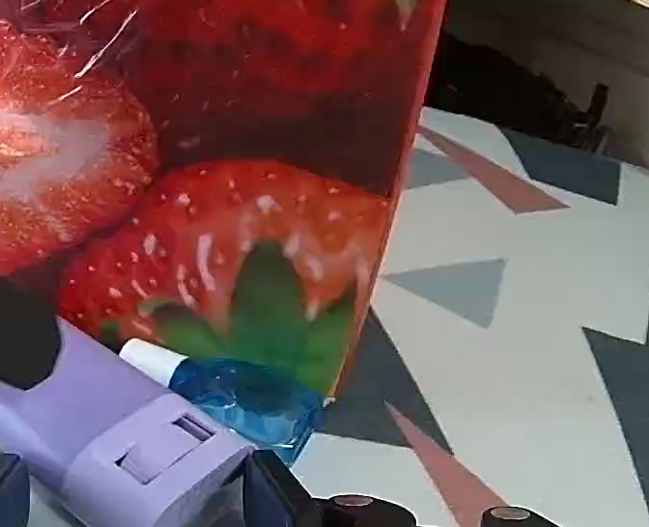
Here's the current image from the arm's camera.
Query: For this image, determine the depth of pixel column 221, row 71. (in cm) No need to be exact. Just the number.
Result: 16
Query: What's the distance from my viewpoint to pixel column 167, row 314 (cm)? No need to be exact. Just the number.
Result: 19
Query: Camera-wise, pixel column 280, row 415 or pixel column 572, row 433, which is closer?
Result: pixel column 280, row 415
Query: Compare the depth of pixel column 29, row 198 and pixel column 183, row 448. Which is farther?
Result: pixel column 29, row 198
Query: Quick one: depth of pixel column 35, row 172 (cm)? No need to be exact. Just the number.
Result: 18
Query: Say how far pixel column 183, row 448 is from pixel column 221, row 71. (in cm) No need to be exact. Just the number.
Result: 8
